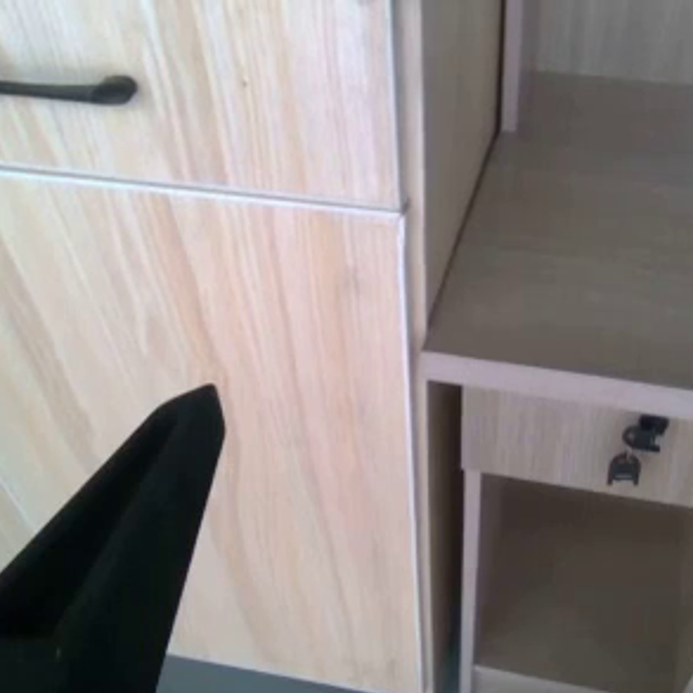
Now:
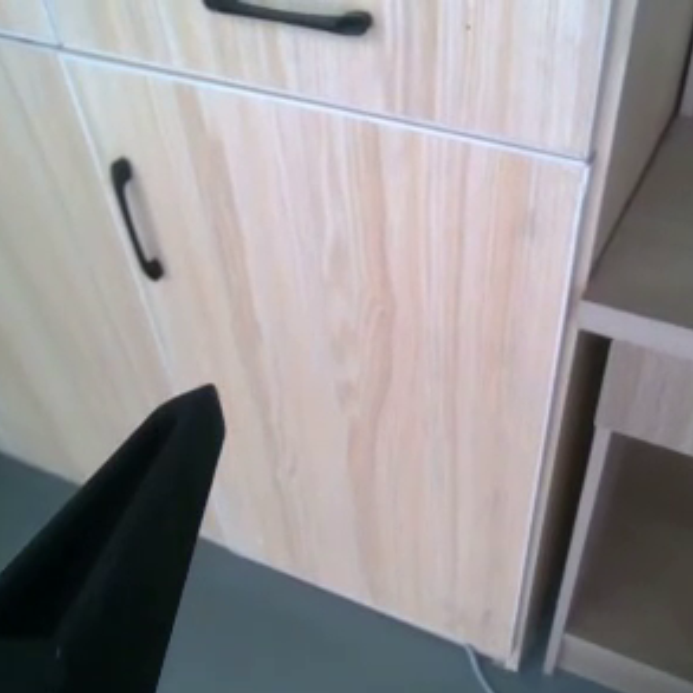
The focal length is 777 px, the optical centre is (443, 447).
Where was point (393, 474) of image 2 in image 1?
[264, 544]
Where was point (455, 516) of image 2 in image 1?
[338, 576]
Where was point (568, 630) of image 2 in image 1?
[477, 663]
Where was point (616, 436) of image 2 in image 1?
[486, 476]
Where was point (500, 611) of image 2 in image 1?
[404, 658]
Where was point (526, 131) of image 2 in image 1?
[329, 187]
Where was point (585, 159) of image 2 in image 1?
[398, 209]
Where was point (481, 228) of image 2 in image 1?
[302, 290]
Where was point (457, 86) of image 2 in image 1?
[245, 147]
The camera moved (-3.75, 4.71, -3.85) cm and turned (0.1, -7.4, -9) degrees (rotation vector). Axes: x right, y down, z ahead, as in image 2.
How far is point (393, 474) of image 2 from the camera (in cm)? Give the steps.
Same point in image 1: (264, 544)
Lens distortion: small
Corrected for the turn = (264, 544) rotated by (-0.1, 7.4, 9) degrees = (354, 522)
Parallax in y = 522 - 474 = 48 px
Pixels from centre = 522 - 447 = 75 px
Depth = (focal length × move down - pixels from centre × move ahead) / parallax = (777 × 4.71 - 75 × (-3.85)) / 48 = (3659.67 - (-288.75)) / 48 = 3948.42 / 48 = 82.3 cm
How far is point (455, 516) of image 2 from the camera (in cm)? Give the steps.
Same point in image 1: (338, 576)
Lens distortion: small
Corrected for the turn = (338, 576) rotated by (-0.1, 7.4, 9) degrees = (420, 566)
Parallax in y = 566 - 516 = 50 px
Pixels from centre = 566 - 447 = 119 px
Depth = (focal length × move down - pixels from centre × move ahead) / parallax = (777 × 4.71 - 119 × (-3.85)) / 50 = (3659.67 - (-458.15)) / 50 = 4117.82 / 50 = 82.4 cm
